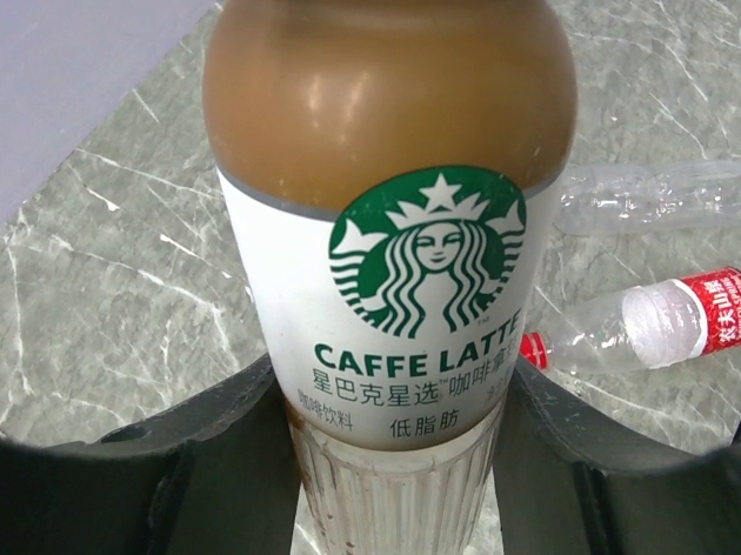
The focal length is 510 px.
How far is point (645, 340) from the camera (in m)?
0.40
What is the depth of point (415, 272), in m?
0.07
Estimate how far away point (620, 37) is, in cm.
55.8
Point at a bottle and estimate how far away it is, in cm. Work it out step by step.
Pixel: (660, 323)
Edge pixels: (657, 283), (675, 362)
Span in pixels = sqrt((675 - 657)**2 + (362 - 283)**2) = 81 px
Actual span ~ 6.3 cm
Depth = focal length * actual span / span in pixels = 510 * 6.3 / 81 = 39.7 cm
